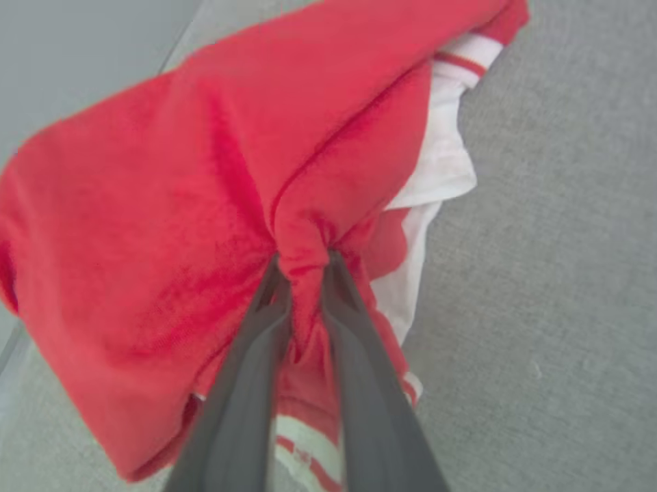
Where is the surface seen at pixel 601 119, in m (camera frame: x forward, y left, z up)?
(0.150, -0.126, 0.059)

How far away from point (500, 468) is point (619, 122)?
0.528 ft

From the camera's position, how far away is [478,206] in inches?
5.98

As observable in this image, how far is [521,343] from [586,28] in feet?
0.521

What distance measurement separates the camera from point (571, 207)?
146 millimetres

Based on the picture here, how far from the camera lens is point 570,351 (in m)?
0.138

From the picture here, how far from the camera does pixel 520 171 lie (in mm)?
152

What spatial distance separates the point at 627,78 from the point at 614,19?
35mm

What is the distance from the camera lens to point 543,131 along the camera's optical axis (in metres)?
0.153

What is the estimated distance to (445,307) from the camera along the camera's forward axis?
0.148 metres

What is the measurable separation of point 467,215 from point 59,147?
0.195m

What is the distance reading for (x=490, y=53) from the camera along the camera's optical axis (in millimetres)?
154

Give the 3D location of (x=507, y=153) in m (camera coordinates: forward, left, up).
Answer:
(0.154, -0.082, 0.043)

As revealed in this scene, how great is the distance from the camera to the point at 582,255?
0.467 feet

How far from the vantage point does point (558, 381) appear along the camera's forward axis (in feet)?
0.449

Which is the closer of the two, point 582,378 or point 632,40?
point 582,378

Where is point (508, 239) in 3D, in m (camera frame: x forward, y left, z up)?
(0.148, -0.079, 0.003)

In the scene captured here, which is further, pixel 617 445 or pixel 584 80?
pixel 584 80

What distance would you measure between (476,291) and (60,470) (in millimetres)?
239

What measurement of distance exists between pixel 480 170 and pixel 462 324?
7.0cm
